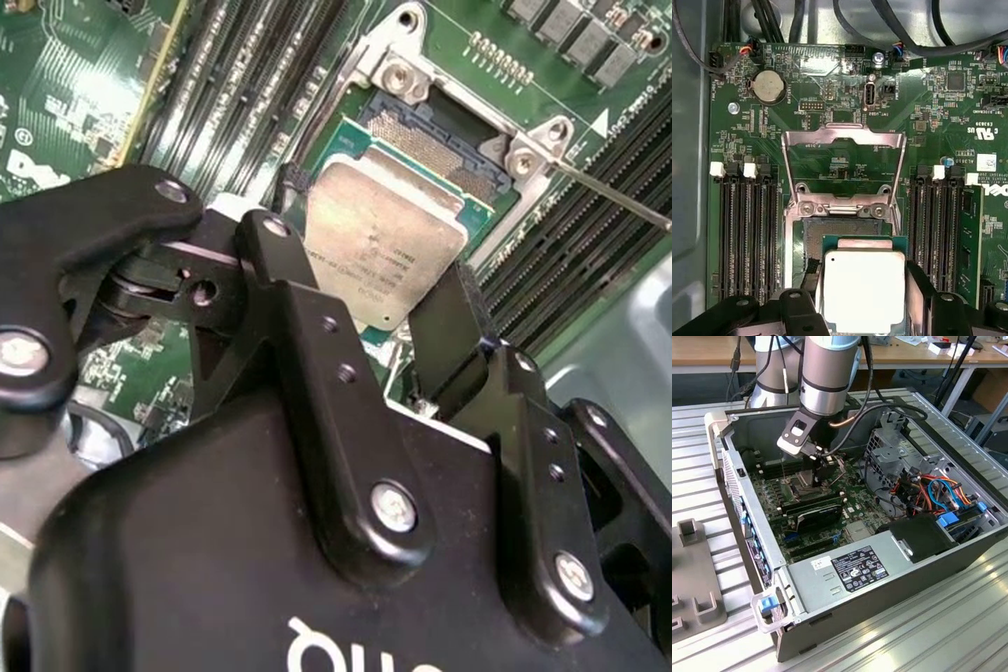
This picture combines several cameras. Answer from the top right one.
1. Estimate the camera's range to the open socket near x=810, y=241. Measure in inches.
7.7
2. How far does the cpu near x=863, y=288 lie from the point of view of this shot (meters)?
0.148
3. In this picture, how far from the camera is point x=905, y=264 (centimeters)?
14.9
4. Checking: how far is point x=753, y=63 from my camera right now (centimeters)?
19.9
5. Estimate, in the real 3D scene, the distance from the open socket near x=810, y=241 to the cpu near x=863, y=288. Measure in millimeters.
58
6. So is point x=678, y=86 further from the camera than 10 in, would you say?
No.
